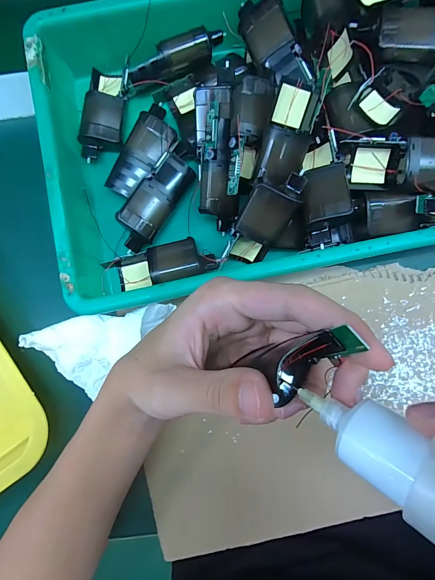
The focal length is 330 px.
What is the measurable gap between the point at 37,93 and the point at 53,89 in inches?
0.76

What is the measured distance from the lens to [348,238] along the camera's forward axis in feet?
0.887

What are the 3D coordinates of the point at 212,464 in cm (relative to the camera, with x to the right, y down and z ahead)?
(-0.4, 14.6, 27.2)

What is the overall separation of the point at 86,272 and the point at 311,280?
19.2 centimetres

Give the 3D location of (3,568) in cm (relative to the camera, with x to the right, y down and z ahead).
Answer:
(-15.1, 19.6, 23.0)

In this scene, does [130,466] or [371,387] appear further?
[371,387]

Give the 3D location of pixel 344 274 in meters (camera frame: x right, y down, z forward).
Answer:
(0.115, -0.014, 0.294)

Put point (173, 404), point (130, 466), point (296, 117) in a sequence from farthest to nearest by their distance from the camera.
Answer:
1. point (296, 117)
2. point (130, 466)
3. point (173, 404)

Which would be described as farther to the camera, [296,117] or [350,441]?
[296,117]

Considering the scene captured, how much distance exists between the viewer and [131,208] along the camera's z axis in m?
0.274

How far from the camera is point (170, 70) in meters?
0.294

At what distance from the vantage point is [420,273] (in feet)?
0.963

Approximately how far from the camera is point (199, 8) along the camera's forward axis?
0.274 m

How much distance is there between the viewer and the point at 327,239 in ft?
0.810

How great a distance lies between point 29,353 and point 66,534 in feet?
0.472

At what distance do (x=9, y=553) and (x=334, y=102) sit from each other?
0.407 metres

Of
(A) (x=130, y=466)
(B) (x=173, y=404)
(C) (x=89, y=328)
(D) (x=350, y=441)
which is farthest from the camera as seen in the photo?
(C) (x=89, y=328)

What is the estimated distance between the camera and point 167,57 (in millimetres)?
283

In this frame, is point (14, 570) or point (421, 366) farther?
point (421, 366)

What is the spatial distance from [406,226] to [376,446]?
205 millimetres

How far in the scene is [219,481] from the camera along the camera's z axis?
266 millimetres

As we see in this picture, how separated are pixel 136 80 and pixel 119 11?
0.048m

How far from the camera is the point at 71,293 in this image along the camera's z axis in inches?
9.42
